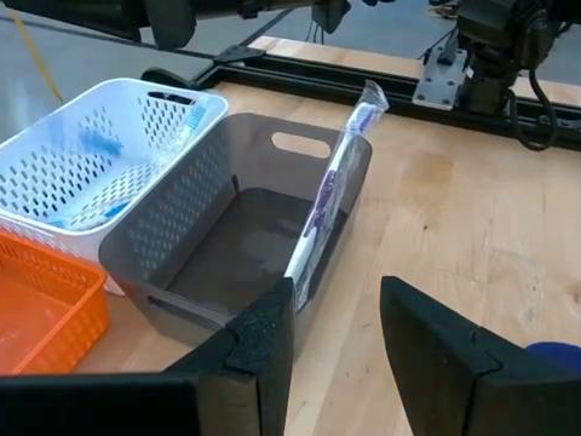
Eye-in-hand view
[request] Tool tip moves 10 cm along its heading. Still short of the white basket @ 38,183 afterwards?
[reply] Yes
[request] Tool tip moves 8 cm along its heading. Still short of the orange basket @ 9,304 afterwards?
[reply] Yes
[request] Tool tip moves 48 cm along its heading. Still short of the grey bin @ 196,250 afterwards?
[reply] No
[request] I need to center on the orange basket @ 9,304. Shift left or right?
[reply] Left
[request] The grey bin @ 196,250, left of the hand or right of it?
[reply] Left
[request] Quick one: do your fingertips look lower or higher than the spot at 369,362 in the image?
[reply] Higher
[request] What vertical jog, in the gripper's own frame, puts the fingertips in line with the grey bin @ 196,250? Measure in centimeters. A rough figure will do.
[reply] Down by 9 cm
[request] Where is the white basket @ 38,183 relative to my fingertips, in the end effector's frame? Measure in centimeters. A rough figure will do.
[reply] Left by 24 cm, down by 3 cm and forward by 24 cm
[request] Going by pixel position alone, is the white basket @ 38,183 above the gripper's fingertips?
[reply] Yes
